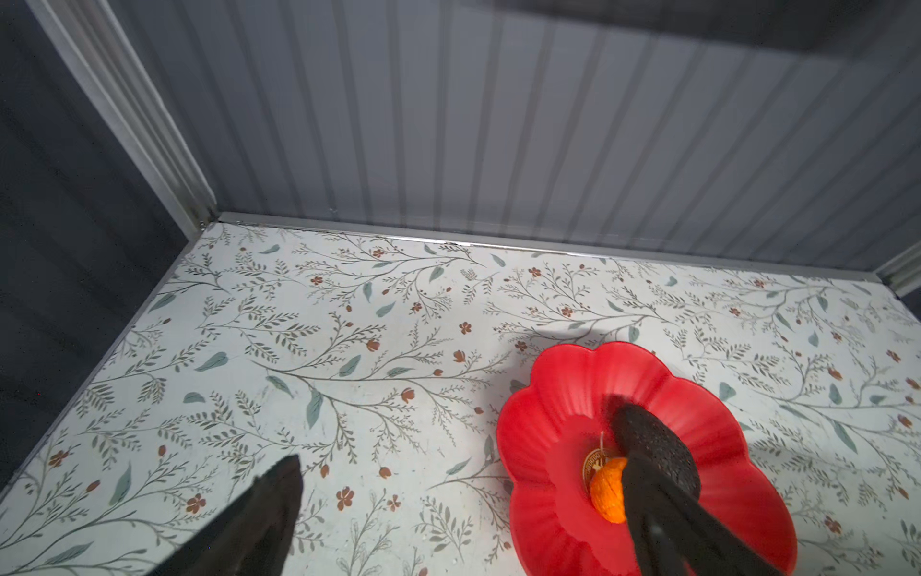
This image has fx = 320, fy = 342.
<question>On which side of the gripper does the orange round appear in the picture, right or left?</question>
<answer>right</answer>
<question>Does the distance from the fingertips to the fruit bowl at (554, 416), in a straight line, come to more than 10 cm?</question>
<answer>yes</answer>
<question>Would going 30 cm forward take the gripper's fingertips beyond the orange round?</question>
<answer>yes</answer>
